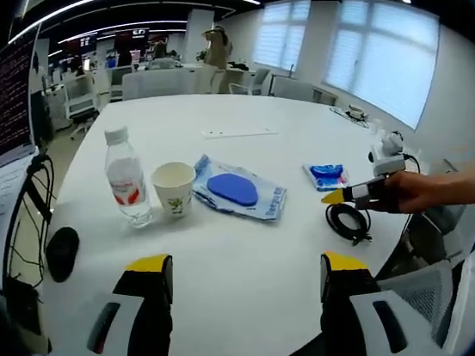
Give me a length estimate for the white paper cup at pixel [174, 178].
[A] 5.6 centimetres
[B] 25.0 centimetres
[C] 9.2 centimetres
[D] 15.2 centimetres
[C]
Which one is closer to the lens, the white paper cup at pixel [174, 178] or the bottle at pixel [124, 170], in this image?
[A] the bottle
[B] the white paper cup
[A]
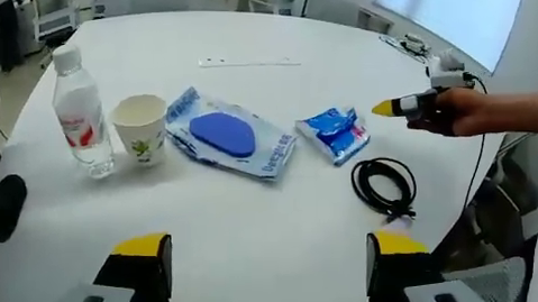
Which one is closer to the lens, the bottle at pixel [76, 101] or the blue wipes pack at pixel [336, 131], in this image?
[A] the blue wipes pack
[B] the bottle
[B]
